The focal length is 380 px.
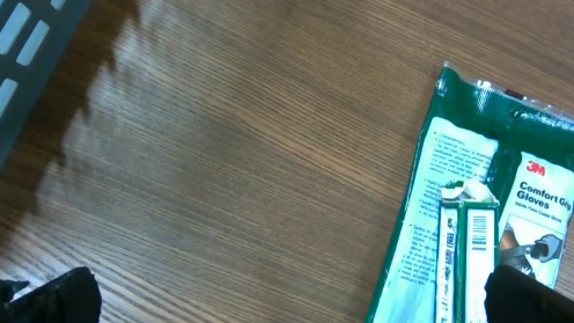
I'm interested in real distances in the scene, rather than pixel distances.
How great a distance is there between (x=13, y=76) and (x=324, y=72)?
0.621ft

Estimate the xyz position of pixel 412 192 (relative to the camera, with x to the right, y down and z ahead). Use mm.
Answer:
(88, 22, 261)

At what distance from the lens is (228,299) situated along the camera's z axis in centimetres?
25.9

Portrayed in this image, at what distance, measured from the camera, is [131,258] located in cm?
25.5

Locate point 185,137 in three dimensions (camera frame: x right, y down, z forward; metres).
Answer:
(-0.070, -0.017, 0.262)

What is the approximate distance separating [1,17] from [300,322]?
0.799 feet

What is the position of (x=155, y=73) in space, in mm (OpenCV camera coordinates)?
(-91, -61, 262)

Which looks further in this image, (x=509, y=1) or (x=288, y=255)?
(x=509, y=1)

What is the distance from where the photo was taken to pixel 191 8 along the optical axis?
0.267 m

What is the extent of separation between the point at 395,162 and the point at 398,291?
8.9 cm

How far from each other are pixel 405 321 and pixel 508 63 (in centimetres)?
21.0

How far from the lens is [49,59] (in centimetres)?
23.3

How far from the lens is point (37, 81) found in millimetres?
233

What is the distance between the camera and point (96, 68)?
0.259m

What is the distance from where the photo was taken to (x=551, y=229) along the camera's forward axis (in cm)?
26.8

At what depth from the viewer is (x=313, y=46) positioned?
273 millimetres

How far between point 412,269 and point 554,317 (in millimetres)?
196

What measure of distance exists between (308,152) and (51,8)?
0.176 m

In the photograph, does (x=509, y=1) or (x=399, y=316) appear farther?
(x=509, y=1)

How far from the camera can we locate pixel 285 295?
0.861 feet
